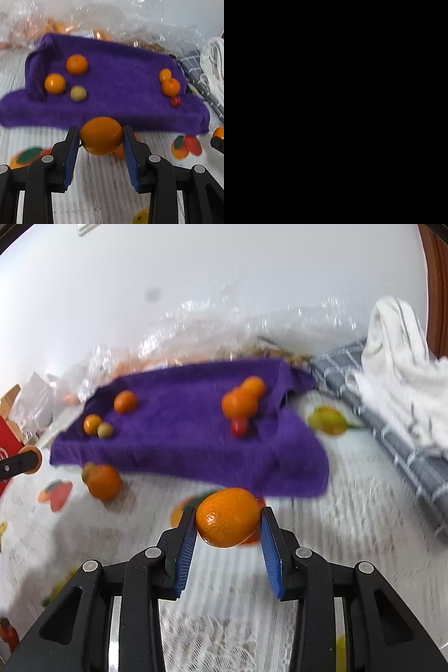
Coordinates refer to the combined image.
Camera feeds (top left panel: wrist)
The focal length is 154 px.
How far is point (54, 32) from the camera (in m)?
0.32
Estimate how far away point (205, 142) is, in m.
0.25
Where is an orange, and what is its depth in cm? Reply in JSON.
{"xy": [102, 138], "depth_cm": 11.0}
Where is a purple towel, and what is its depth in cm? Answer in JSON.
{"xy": [114, 97], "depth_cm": 27.6}
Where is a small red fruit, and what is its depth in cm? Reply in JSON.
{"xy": [176, 101], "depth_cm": 29.0}
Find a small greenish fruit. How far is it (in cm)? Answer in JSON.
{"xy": [77, 94], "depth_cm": 23.7}
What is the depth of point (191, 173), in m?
0.06
